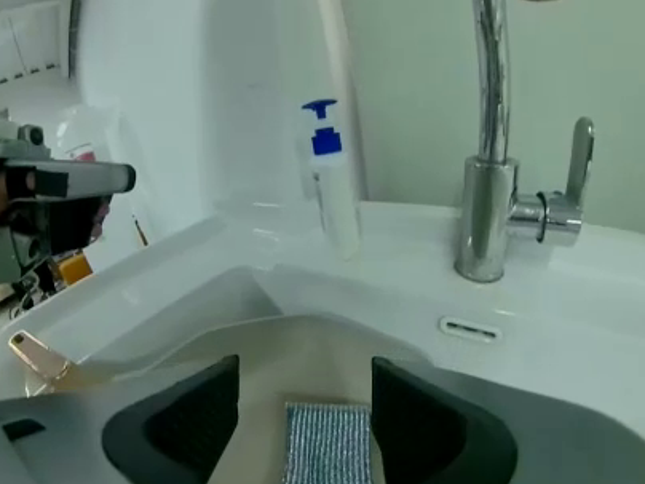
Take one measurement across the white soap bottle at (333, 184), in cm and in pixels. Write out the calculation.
Actual span ≈ 14.0 cm
Opposite edges: (323, 129), (348, 257)
Apparent span = √((348 - 323)² + (257 - 129)²) = 130 px
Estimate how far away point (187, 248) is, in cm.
44.5
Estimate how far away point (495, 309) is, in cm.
16.7
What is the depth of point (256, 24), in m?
0.29
